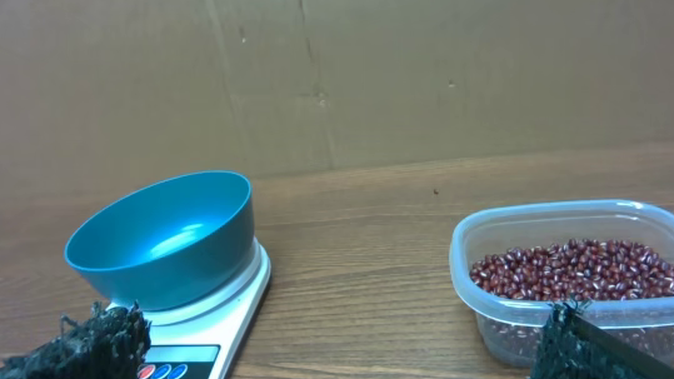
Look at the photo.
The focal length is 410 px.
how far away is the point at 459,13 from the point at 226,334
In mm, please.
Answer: 463 mm.
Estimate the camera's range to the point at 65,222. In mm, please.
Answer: 677 mm.
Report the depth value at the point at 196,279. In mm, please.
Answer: 338 mm.
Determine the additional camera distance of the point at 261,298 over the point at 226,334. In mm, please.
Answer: 67 mm.
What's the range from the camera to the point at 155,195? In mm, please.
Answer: 445 mm.
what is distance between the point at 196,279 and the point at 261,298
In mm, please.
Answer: 86 mm.
